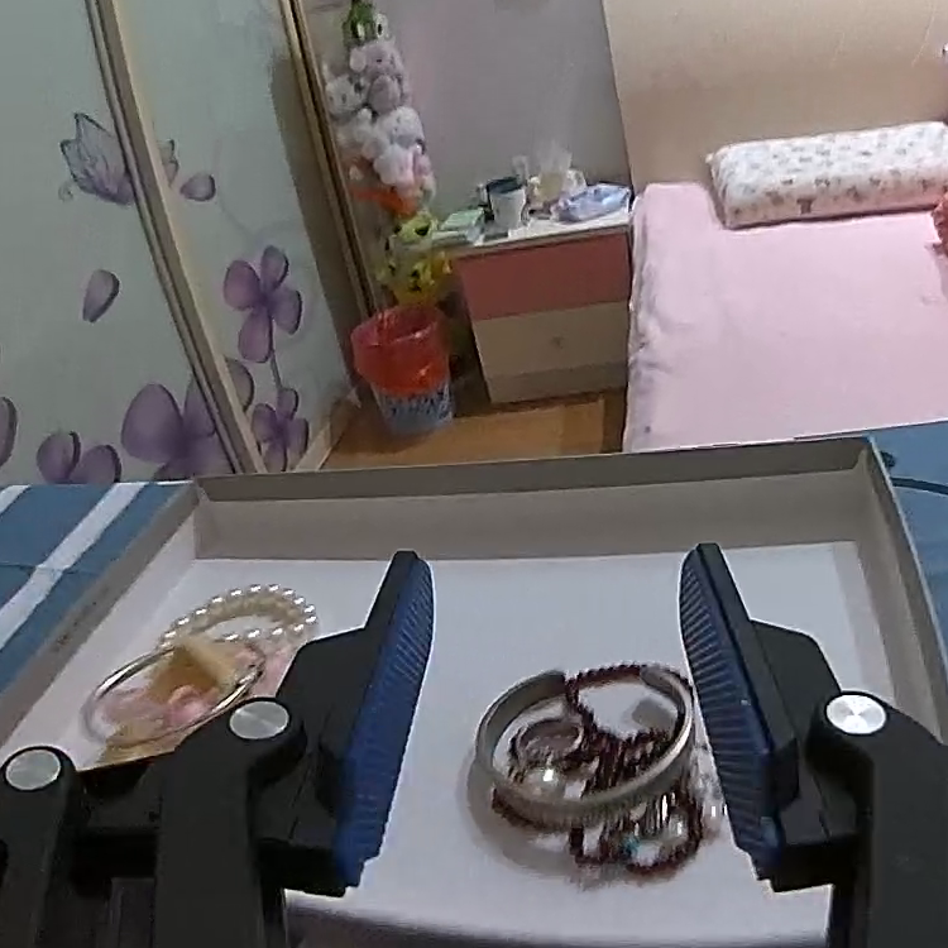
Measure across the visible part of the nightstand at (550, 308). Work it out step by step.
Physical size ≈ 46.9 cm
Edges: (539, 219), (561, 395)
Size in the image = √((561 − 539)² + (395 − 219)²) = 177 px
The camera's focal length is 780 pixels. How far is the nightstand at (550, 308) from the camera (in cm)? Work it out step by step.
Distance = focal length × physical size ÷ size in the image = 780 × 46.9 ÷ 177 = 206.7 cm
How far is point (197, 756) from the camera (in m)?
0.070
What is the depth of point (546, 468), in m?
0.332
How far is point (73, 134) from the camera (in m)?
1.212
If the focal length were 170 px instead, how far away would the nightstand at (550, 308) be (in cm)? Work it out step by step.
Distance = focal length × physical size ÷ size in the image = 170 × 46.9 ÷ 177 = 45.0 cm
